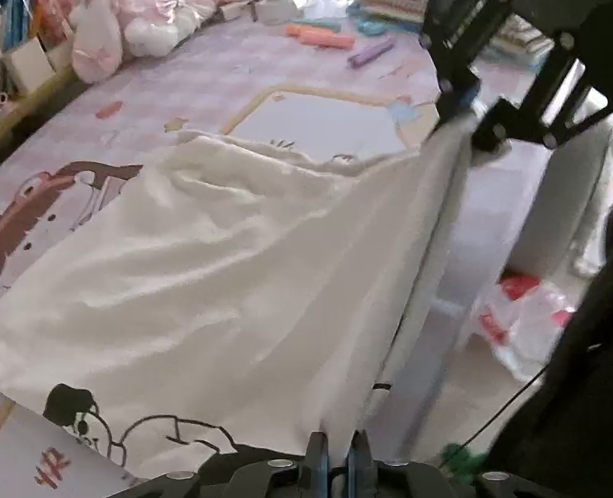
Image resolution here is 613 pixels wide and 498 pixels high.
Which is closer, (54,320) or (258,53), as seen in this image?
(54,320)

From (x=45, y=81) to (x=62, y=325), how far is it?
1.569ft

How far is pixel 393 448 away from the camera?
0.676 ft

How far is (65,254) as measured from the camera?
1.004 ft

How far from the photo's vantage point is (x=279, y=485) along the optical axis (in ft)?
0.293

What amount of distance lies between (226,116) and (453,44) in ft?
0.958

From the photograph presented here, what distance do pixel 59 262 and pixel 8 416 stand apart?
4.53 inches

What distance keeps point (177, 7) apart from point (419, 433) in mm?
617

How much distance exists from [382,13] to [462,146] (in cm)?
43.2

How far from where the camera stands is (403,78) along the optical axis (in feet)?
1.432

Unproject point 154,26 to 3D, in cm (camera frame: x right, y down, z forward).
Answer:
(-20.7, -30.9, 55.5)

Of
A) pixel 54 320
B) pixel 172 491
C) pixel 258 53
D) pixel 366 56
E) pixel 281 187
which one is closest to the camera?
pixel 172 491

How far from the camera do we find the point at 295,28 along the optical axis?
55.2cm

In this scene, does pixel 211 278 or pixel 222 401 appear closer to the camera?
pixel 222 401

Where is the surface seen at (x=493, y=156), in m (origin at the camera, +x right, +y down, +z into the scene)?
(0.088, -0.047, 0.207)

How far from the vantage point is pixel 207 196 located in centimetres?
32.3

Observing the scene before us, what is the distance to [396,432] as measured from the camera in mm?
211

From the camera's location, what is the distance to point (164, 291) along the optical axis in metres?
0.271

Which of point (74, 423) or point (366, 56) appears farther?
point (366, 56)

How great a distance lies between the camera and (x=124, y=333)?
0.860 feet

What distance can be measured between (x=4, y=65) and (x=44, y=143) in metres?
0.185

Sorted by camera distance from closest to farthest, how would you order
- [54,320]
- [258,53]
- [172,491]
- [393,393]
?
[172,491]
[393,393]
[54,320]
[258,53]

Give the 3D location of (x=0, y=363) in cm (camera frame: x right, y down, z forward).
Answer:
(-20.5, 6.5, 25.1)
